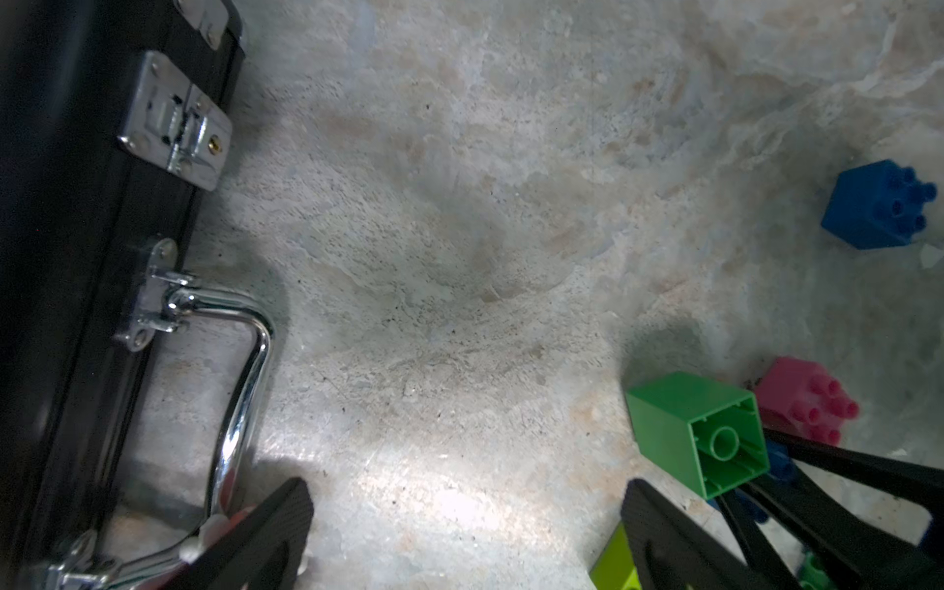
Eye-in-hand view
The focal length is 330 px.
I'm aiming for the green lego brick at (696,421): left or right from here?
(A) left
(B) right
B
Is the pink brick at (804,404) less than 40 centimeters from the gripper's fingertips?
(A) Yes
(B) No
A
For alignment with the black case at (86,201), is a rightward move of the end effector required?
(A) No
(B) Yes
A
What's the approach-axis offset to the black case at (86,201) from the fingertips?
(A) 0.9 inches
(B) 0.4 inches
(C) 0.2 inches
A
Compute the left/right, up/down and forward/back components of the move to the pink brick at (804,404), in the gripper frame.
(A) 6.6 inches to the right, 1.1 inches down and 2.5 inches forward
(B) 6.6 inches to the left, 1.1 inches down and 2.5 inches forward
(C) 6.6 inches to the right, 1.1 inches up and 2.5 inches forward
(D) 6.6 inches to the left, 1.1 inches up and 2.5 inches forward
A
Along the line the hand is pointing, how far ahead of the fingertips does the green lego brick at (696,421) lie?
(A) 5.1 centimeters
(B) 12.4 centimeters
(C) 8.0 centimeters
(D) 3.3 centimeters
D
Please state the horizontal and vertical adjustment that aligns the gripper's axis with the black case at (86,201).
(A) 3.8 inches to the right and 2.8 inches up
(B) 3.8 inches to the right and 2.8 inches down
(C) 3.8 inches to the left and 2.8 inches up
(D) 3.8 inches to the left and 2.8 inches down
C
